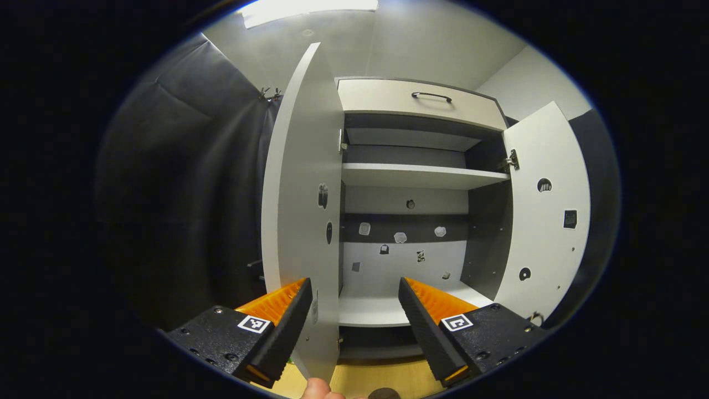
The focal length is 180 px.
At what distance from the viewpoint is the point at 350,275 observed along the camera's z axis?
43.1cm

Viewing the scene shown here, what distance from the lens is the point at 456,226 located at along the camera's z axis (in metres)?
0.42

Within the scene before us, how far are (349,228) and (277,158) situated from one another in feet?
1.21

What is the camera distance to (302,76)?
8.7cm

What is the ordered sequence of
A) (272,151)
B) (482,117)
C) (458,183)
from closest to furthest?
(272,151) → (482,117) → (458,183)

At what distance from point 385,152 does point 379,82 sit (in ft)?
0.71

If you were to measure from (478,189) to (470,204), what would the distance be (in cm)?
5.7

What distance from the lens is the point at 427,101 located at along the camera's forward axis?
0.854ft

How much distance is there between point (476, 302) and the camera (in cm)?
27.5

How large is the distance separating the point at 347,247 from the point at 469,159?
0.44m

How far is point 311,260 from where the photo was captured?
13.0cm

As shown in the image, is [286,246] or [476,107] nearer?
[286,246]

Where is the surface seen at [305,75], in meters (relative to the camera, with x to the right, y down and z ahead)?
(-0.034, -0.100, 0.089)

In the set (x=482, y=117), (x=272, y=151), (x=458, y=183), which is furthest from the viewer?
(x=458, y=183)

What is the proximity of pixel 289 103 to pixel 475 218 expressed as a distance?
19.06 inches

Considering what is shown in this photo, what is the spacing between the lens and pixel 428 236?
1.398 ft

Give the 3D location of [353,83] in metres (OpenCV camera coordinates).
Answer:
(-0.002, -0.255, 0.267)

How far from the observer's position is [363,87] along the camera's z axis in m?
0.27

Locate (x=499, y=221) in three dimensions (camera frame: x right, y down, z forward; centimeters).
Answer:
(31.7, 4.9, 29.0)

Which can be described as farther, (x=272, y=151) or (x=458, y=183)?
(x=458, y=183)

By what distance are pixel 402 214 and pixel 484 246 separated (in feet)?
0.77

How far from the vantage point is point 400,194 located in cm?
43.3

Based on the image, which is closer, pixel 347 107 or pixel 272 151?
pixel 272 151
